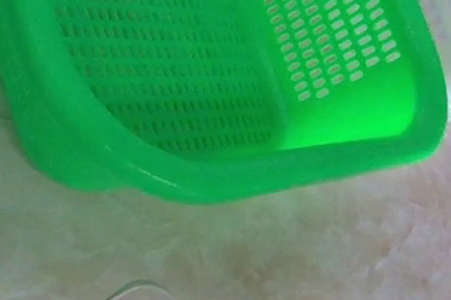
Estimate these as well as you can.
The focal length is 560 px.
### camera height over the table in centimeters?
23.5cm

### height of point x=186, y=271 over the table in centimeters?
0.0cm

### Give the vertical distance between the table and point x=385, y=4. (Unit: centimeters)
8.6cm

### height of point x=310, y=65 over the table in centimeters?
3.1cm

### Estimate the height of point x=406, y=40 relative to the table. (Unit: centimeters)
9.0cm

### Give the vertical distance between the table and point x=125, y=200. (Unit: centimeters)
0.0cm

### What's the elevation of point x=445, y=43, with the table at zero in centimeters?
9.8cm

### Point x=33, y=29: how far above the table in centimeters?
9.7cm

